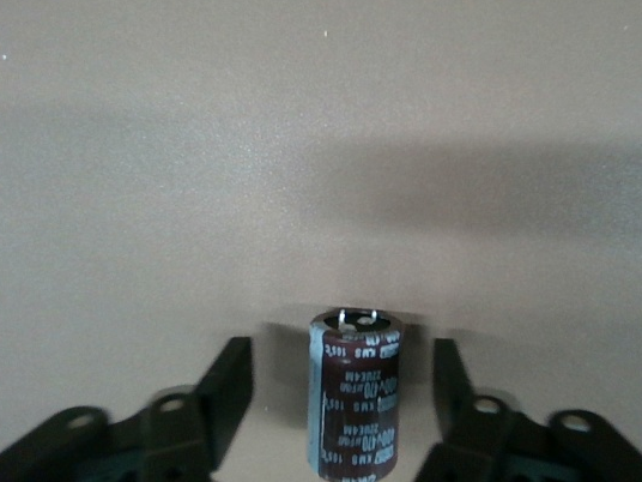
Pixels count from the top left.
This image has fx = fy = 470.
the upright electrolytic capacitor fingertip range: 2.9 cm
